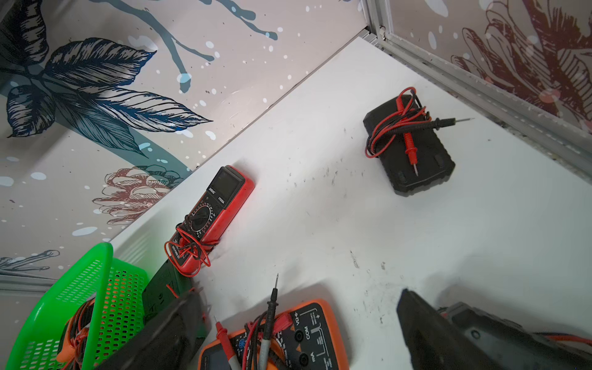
Right or left: which way to slide the gripper toward the green basket @ (x=120, y=284)?
Options: right | left
left
Is the black case @ (x=434, y=161) at a distance of less than 0.1 meters from the tips of the gripper fingers?
Options: No | Yes
No
what's the in-plane offset to the orange multimeter @ (x=309, y=343) from the tool tip's line
Options: 0.011 meters right; 0.144 meters up | 0.011 meters right; 0.144 meters down
0.011 meters right; 0.144 meters down
In 3D, how far are the fingertips from the red multimeter @ (x=194, y=240)?
Options: 0.586 meters | 0.323 meters
0.323 meters
